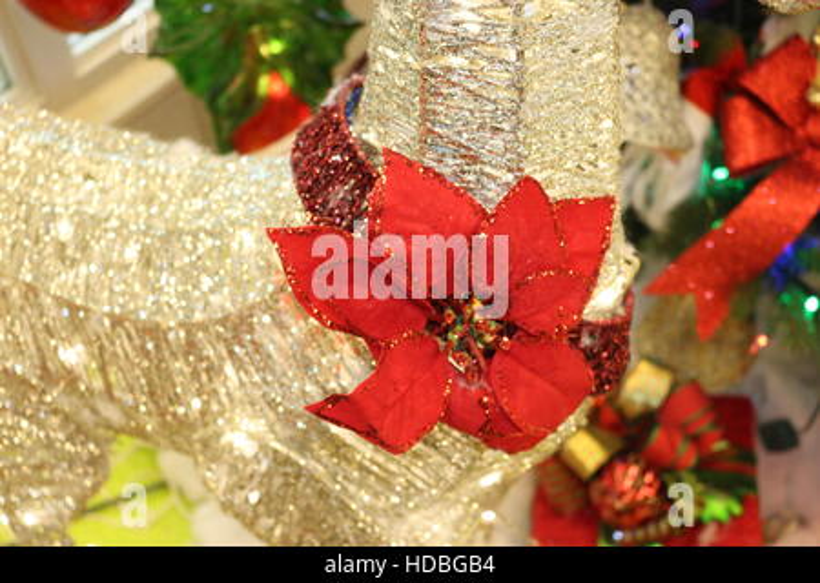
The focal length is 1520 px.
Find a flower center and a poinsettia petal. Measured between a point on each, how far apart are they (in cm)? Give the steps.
Flower center: pixel (469, 336), depth ≈ 77.5 cm
Poinsettia petal: pixel (336, 306), depth ≈ 76.5 cm
Gap in the image plane ≈ 6.9 cm
Depth gap = 77.5 − 76.5 = 1.0 cm
Distance = √(gap in the image plane² + depth gap²) = √(6.9² + 1.0²) = 7.0 cm
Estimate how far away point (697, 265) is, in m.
1.09
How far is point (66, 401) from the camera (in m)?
0.94
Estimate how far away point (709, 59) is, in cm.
109.2
